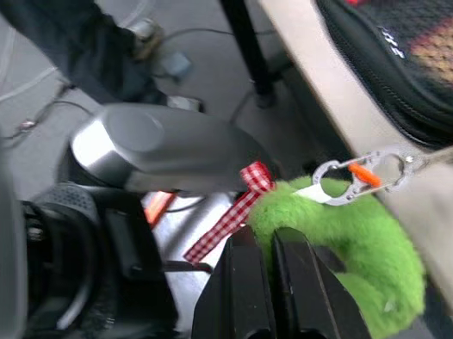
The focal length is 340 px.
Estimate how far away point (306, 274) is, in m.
0.072
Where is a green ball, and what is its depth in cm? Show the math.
Position in the image: (363, 249)
Endpoints: (264, 195), (425, 303)
Size in pixels = sqrt((425 - 264)^2 + (303 - 195)^2) = 194 px
Actual size: about 5.9 cm
Depth = focal length * actual size / size in pixels = 340 * 5.9 / 194 = 10.3 cm
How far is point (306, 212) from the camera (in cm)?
10.3
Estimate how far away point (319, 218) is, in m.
0.104
